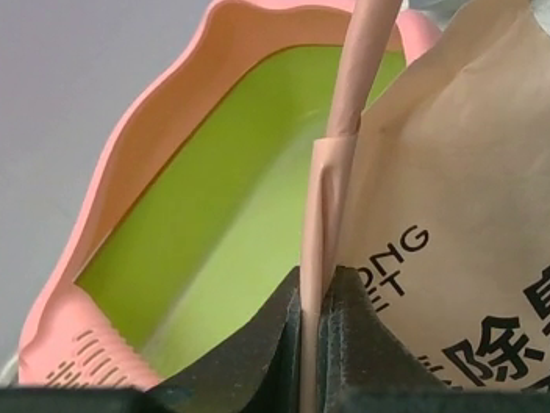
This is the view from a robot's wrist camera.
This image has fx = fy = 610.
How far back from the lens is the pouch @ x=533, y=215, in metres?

0.15 m

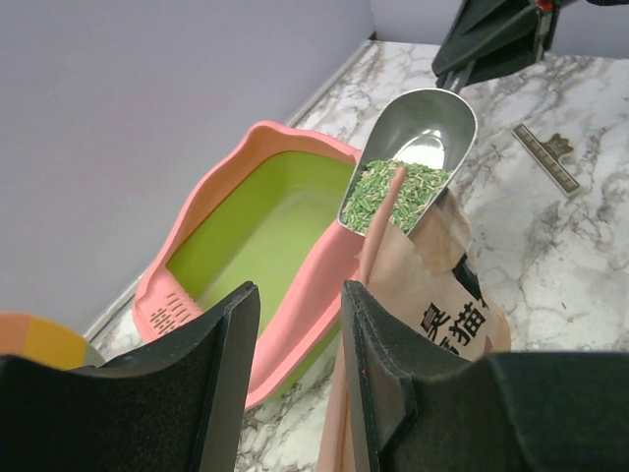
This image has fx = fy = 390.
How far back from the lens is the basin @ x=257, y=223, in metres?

0.65 m

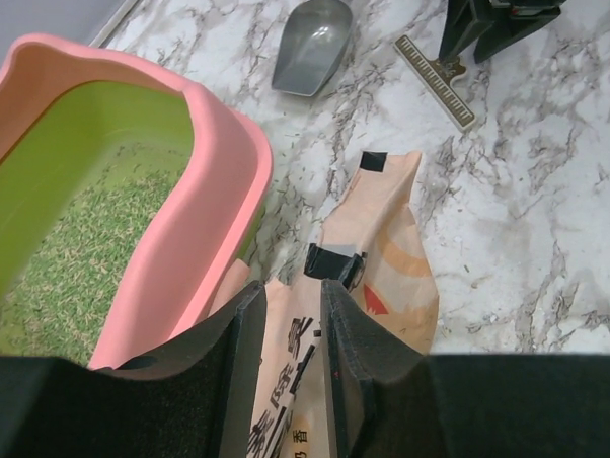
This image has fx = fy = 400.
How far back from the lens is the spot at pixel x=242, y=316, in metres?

0.10 m

